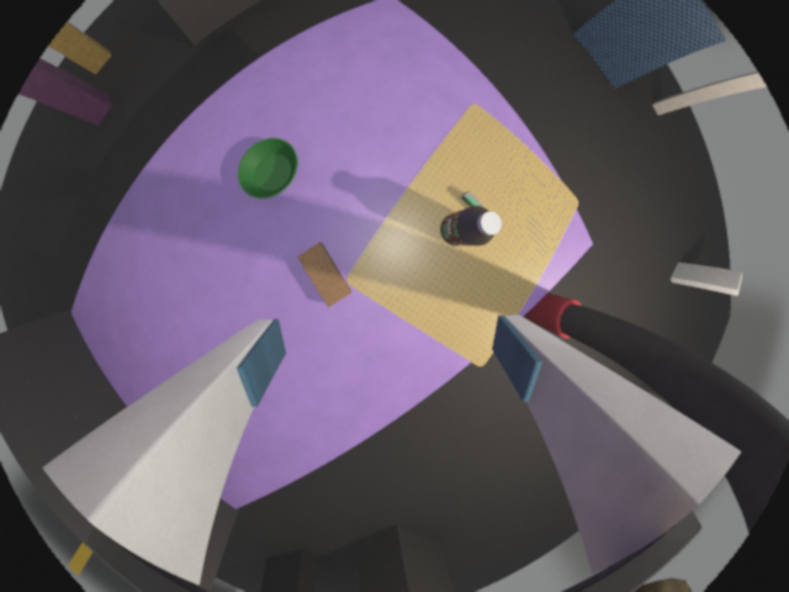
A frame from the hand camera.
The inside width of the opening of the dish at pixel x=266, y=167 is 10.5 cm.
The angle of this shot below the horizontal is 78 degrees.
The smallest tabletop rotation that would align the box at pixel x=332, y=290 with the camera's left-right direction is 60 degrees.
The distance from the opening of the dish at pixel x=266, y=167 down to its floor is 3.0 cm.
